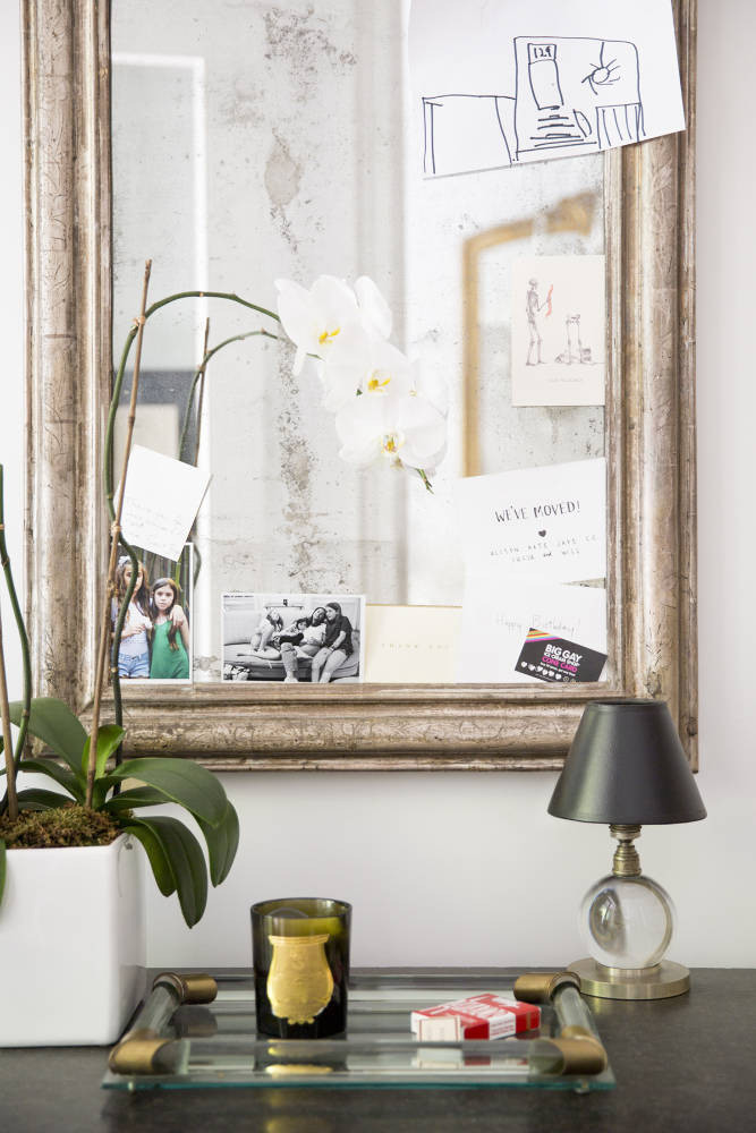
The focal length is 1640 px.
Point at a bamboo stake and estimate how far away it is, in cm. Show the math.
Location: (113, 554)
Edge pixels: (86, 803), (150, 260)
Size in pixels = sqrt((150 - 86)^2 + (803 - 260)^2) = 547 px
True size ≈ 47.8 cm
Distance = focal length * true size / size in pixels = 1640 * 47.8 / 547 = 143.3 cm
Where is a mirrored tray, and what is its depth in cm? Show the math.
Location: (356, 1051)
Edge pixels: (111, 1070), (596, 1033)
Size in pixels = sqrt((596 - 111)^2 + (1070 - 1033)^2) = 486 px
True size ≈ 38.7 cm
Distance = focal length * true size / size in pixels = 1640 * 38.7 / 486 = 130.6 cm
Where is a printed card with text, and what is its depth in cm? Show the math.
Location: (515, 621)
Edge pixels: (460, 640), (605, 606)
Size in pixels = sqrt((605 - 460)^2 + (640 - 606)^2) = 149 px
True size ≈ 14.5 cm
Distance = focal length * true size / size in pixels = 1640 * 14.5 / 149 = 159.6 cm
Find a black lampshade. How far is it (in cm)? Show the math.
Location: (627, 768)
Edge pixels: (567, 758), (694, 780)
Size in pixels = sqrt((694 - 567)^2 + (780 - 758)^2) = 129 px
True size ≈ 11.3 cm
Distance = focal length * true size / size in pixels = 1640 * 11.3 / 129 = 143.7 cm
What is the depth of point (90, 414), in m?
1.586
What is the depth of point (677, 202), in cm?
159.3
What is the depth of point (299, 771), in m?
1.585
